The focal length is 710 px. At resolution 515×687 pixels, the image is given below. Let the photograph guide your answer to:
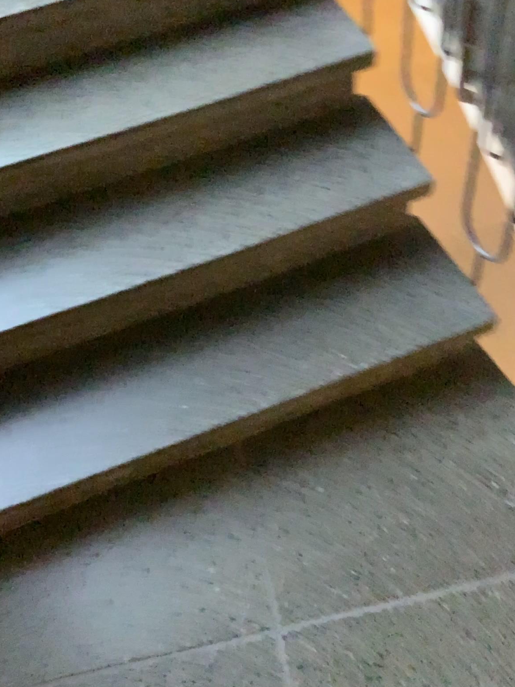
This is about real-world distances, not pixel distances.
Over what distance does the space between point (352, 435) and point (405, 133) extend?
0.72 m

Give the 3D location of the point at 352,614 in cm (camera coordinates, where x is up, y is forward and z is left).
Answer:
(-50, 132, -17)

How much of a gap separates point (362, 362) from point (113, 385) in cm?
53

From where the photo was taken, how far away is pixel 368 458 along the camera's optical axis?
4.93ft

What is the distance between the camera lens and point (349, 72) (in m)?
1.61

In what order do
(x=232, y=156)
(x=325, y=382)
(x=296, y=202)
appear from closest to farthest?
(x=325, y=382) < (x=296, y=202) < (x=232, y=156)

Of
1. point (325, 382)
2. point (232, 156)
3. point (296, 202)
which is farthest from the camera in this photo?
point (232, 156)

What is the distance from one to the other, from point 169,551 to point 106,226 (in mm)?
717

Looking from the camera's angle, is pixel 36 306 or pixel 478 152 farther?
pixel 478 152

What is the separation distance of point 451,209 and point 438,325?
257 mm

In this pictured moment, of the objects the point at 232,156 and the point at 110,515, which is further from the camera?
the point at 232,156

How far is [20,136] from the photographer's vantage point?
156cm

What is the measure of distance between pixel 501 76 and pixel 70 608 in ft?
5.99

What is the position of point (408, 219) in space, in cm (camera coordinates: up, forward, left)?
(29, 165, -35)

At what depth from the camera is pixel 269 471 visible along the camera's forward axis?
1511 mm

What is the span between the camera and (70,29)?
64.8 inches

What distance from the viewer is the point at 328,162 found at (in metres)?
1.63

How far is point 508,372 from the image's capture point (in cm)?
156

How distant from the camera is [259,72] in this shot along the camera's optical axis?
160 cm

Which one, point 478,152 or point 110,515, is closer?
point 110,515

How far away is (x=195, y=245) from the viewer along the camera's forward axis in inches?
59.6

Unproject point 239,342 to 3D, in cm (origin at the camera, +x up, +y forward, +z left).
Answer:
(0, 155, 4)

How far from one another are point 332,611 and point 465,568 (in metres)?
0.26
